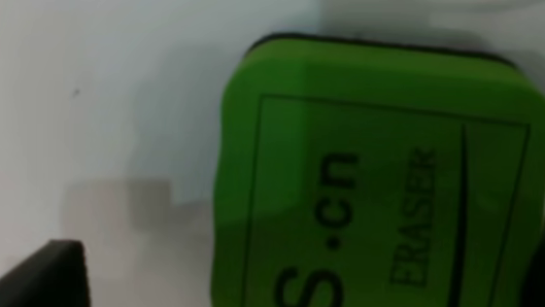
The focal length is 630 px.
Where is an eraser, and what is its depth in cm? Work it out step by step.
Position in the image: (387, 220)
Endpoints: (215, 190), (543, 219)
Size in pixels = √((543 − 215)² + (219 − 190)²) = 329 px
Real size ≈ 6.1 cm
Distance from the camera = focal length × real size / size in pixels = 630 × 6.1 / 329 = 11.7 cm
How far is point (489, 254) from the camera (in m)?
0.119
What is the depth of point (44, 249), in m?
0.107
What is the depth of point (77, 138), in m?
0.162
